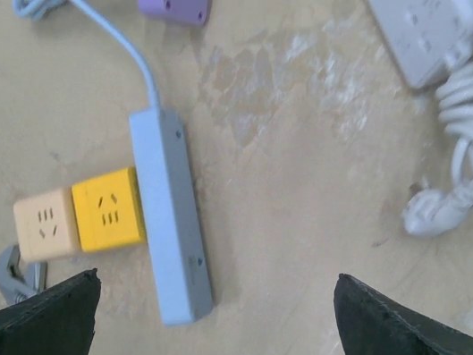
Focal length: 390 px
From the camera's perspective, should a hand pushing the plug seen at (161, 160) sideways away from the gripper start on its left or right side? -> right
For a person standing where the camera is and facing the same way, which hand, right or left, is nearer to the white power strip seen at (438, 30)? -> right
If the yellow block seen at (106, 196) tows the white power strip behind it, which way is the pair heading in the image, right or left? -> left
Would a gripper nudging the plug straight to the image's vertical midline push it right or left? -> right
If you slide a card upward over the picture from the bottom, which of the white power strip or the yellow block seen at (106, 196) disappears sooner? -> the yellow block
